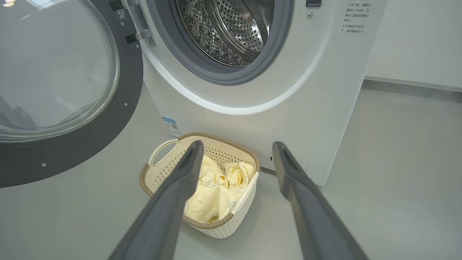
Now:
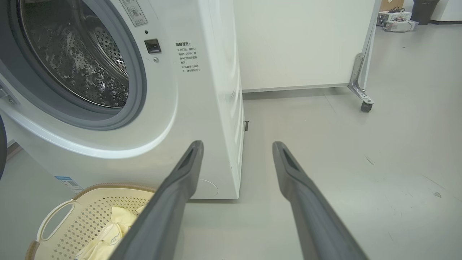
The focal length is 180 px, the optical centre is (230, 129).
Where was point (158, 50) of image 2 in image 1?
[318, 4]
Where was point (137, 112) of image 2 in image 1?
[261, 71]
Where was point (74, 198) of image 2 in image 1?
[178, 139]
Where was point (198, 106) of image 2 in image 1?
[337, 74]
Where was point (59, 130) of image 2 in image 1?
[181, 77]
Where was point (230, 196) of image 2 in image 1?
[317, 182]
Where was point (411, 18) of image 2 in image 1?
out of view
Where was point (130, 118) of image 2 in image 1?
[251, 76]
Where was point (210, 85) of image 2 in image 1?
[366, 52]
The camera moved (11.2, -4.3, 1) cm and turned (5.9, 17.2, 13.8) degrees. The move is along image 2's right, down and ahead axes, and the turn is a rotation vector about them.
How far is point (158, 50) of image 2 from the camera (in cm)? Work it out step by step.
In image 1: (318, 4)
Lens distortion: small
Without the rotation = (318, 4) rotated by (-5.9, -17.2, -13.8) degrees = (230, 28)
Shift in x = 230 - 158 = 72 px
Pixels from centre = 230 - 230 = 0 px
Depth = (focal length × move right - pixels from centre × move ahead) / shift = (180 × 11.2 - 0 × 1) / 72 = (2016 - 0) / 72 = 2016 / 72 = 28.0 cm
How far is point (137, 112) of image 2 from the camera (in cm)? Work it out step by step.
In image 1: (261, 71)
Lens distortion: small
Without the rotation = (261, 71) rotated by (-5.9, -17.2, -13.8) degrees = (195, 92)
Shift in x = 195 - 137 = 58 px
Pixels from centre = 195 - 230 = -35 px
Depth = (focal length × move right - pixels from centre × move ahead) / shift = (180 × 11.2 - (-35) × 1) / 58 = (2016 - (-35)) / 58 = 2051 / 58 = 35.4 cm
